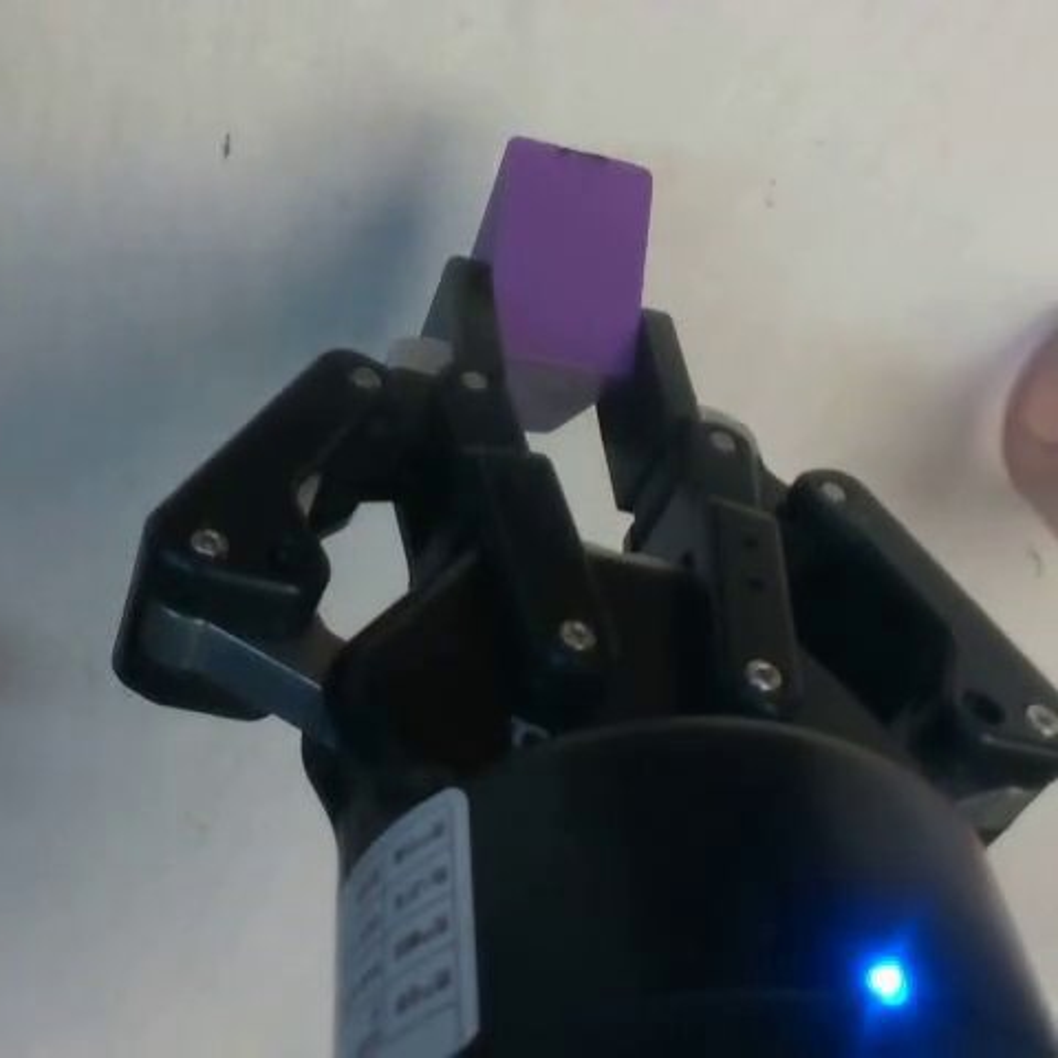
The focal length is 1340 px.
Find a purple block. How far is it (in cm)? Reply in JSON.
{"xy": [565, 225], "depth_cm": 23.1}
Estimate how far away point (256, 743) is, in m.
0.397
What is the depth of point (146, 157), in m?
0.292
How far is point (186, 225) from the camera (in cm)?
30.2
